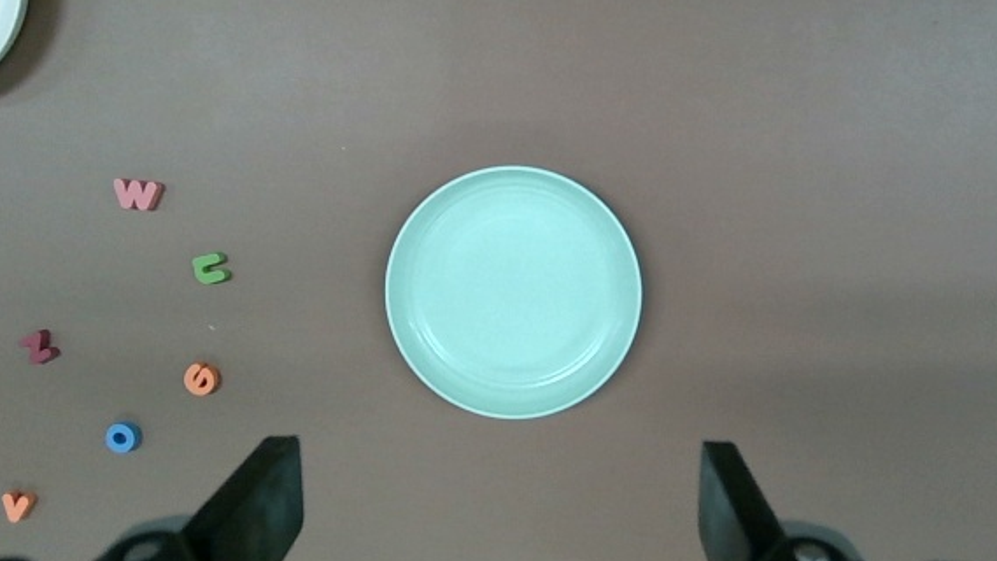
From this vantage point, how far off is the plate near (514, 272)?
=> 54.2 cm.
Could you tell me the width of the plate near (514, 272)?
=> 19.8 cm.
